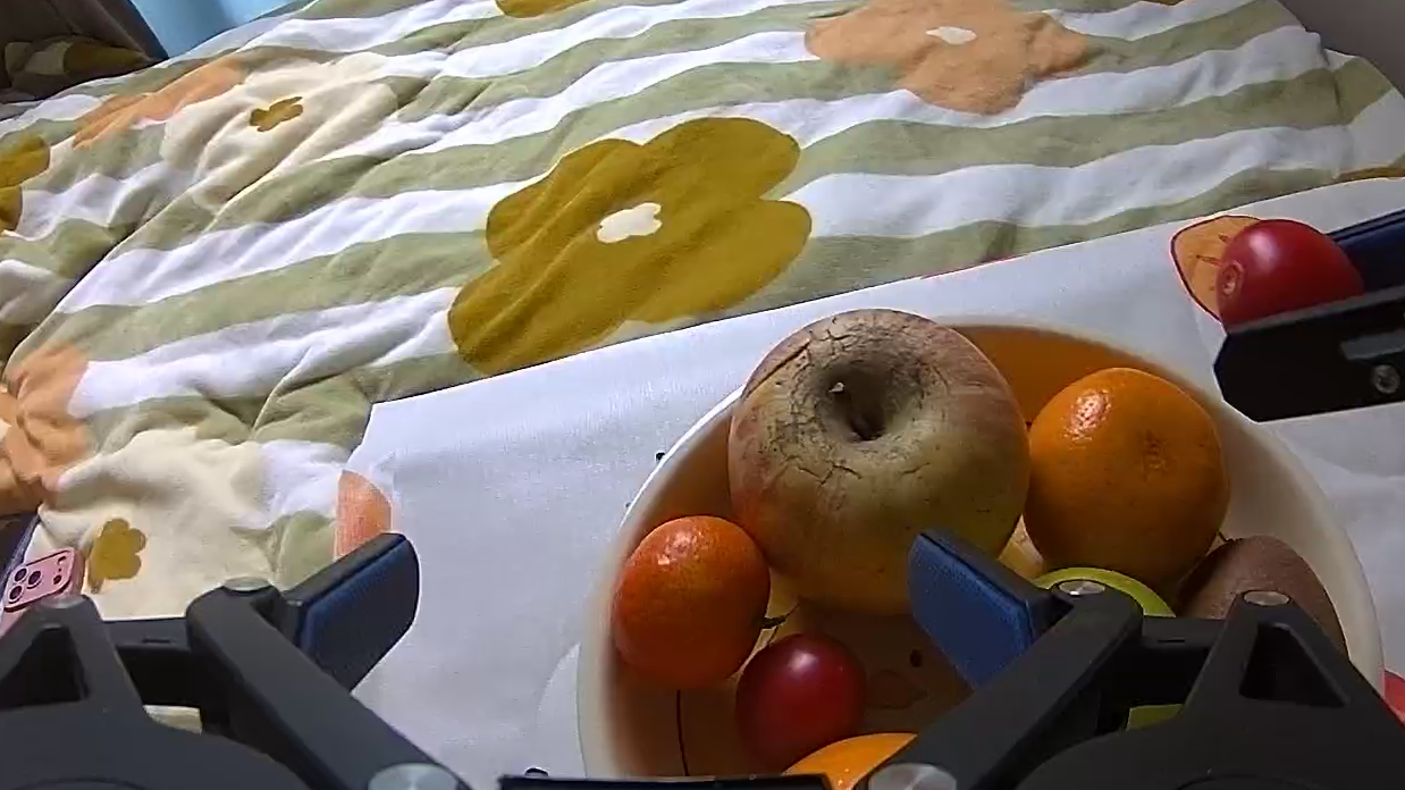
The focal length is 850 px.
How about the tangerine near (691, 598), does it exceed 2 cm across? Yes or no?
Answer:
yes
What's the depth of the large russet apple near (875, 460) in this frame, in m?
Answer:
roughly 0.172 m
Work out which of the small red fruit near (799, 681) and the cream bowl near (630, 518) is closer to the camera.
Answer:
the small red fruit
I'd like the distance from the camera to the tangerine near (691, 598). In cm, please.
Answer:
roughly 17.4 cm
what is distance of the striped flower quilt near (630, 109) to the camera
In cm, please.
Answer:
roughly 73.3 cm
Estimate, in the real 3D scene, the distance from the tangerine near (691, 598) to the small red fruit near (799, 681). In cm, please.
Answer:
roughly 3.0 cm
